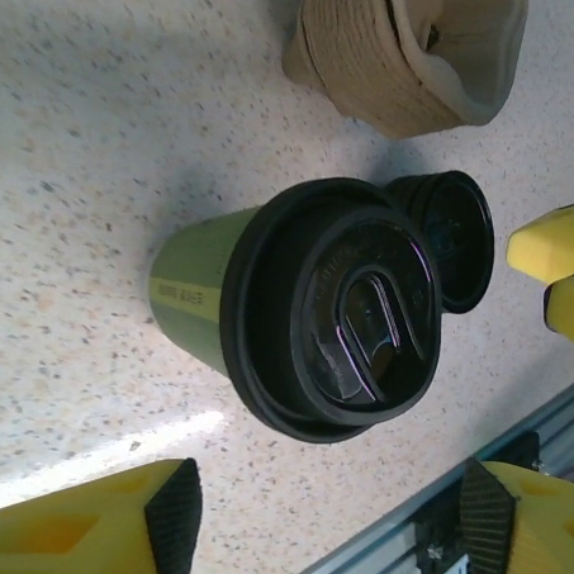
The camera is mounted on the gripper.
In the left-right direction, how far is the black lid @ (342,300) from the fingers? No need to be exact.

Maybe 3 millimeters right.

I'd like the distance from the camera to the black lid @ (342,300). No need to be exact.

Depth: 149 millimeters.

